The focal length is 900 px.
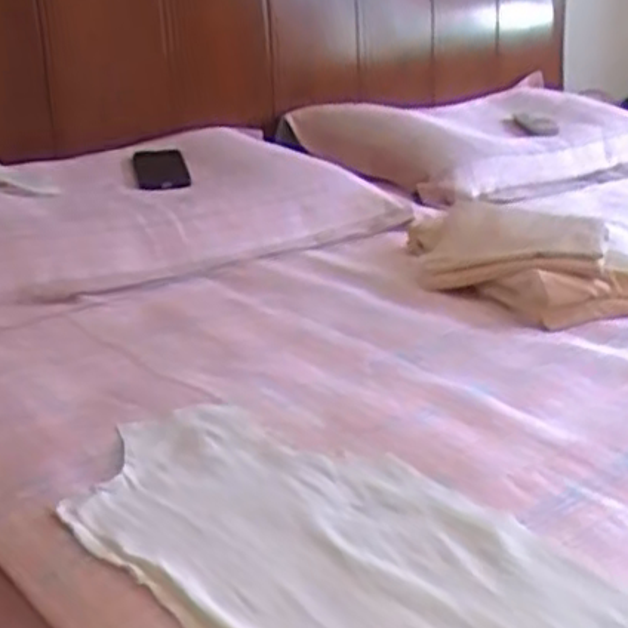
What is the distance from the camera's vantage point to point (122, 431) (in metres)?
0.73

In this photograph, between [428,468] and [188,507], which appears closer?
[188,507]

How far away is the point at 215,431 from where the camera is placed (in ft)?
2.39

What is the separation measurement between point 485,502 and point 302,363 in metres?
0.30

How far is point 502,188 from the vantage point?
1.63m

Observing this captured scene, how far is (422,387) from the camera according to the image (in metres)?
0.85

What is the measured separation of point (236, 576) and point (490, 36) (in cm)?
224.0

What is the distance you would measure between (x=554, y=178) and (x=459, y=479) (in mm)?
1200

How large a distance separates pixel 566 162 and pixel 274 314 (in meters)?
0.98

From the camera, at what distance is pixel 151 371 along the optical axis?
0.85m

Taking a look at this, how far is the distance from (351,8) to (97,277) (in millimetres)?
1427

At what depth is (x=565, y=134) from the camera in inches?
73.60

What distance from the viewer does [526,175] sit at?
169.6 cm

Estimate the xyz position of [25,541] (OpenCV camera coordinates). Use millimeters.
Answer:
(-194, 153, 609)

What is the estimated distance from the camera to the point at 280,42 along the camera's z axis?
201.4 centimetres

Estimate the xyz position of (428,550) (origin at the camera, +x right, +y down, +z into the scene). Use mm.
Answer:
(74, 152, 583)

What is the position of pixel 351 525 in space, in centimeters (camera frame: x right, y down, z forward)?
(2.5, 14.2, 61.2)

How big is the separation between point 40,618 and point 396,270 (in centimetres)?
71.3

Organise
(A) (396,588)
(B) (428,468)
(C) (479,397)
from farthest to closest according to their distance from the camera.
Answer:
(C) (479,397) > (B) (428,468) > (A) (396,588)

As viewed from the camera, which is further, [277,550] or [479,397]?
[479,397]

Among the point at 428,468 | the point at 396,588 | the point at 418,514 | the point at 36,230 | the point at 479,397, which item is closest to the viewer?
the point at 396,588

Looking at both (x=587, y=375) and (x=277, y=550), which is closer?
(x=277, y=550)

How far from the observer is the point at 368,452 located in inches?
28.17
